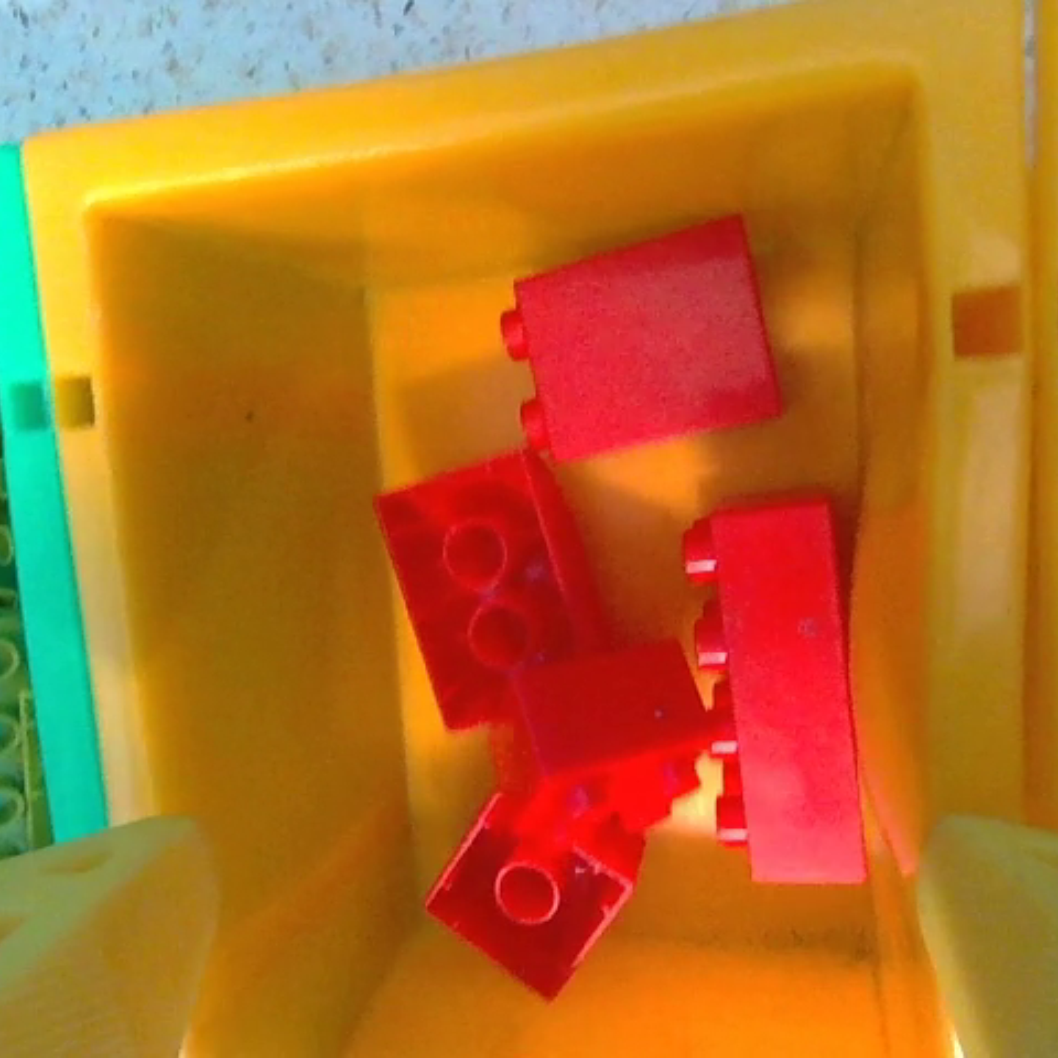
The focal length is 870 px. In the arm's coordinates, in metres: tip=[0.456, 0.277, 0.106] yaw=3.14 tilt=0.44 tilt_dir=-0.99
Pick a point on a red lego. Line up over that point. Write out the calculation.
Red lego: at (644, 340)
Where the gripper would land: (650, 704)
Offset right in the image ≈ 0.000 m
Offset up in the image ≈ 0.062 m
Image right, in the arm's axes = (cos(yaw), sin(yaw)) = (cos(3.14), sin(3.14)) = (-1.000, 0.002)
Image up, in the arm's axes = (-sin(yaw), cos(yaw)) = (-0.002, -1.000)
Move = offset right · image right + offset up · image up = 0.000 · (-1.000, 0.002) + 0.062 · (-0.002, -1.000) = (0.000, -0.062) m
Goal = tip + move = (0.456, 0.277) + (0.000, -0.062) = (0.456, 0.215) m
Length of the move = √(0.000² + (-0.062)²) = 0.062 m
Lined up before moving (within 0.02 m)? 0.062 ≥ 0.02, so no
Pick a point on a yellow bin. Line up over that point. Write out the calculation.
Yellow bin: at (276, 276)
Where the gripper would land: (650, 704)
Offset right in the image ≈ -0.063 m
Offset up in the image ≈ 0.076 m
Image right, in the arm's axes = (cos(yaw), sin(yaw)) = (cos(3.14), sin(3.14)) = (-1.000, 0.002)
Image up, in the arm's axes = (-sin(yaw), cos(yaw)) = (-0.002, -1.000)
Move = offset right · image right + offset up · image up = -0.063 · (-1.000, 0.002) + 0.076 · (-0.002, -1.000) = (0.063, -0.076) m
Goal = tip + move = (0.456, 0.277) + (0.063, -0.076) = (0.519, 0.201) m
Length of the move = √(0.063² + (-0.076)²) = 0.099 m
Lined up before moving (within 0.02 m)? 0.099 ≥ 0.02, so no
